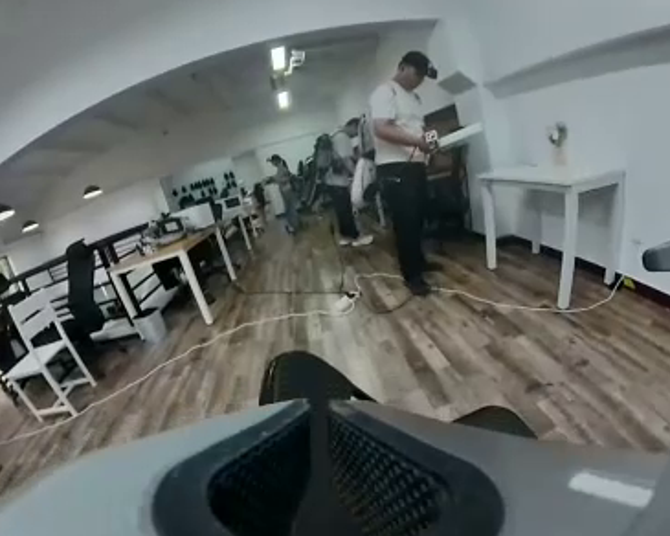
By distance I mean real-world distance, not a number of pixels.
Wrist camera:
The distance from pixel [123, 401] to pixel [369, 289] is 205 centimeters.
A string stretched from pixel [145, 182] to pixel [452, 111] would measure 517 centimeters.
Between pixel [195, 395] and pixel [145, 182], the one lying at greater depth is pixel [145, 182].
